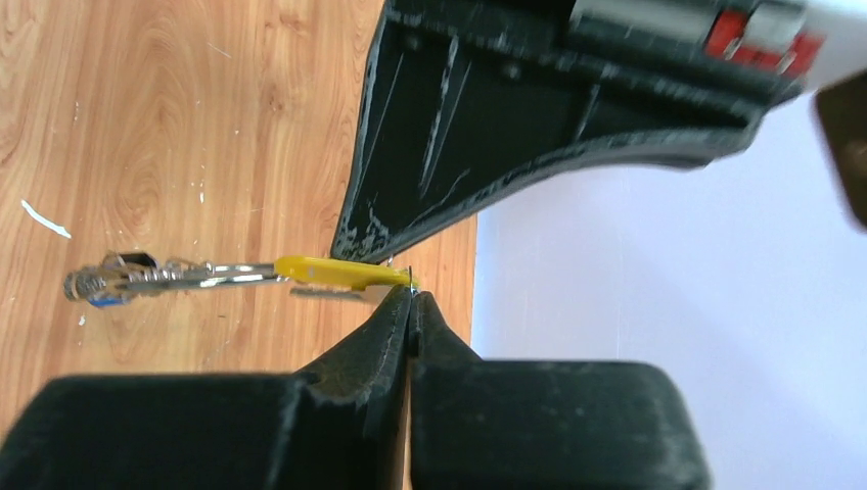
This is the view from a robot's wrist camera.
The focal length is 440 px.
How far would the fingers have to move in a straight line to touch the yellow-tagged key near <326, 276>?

29mm

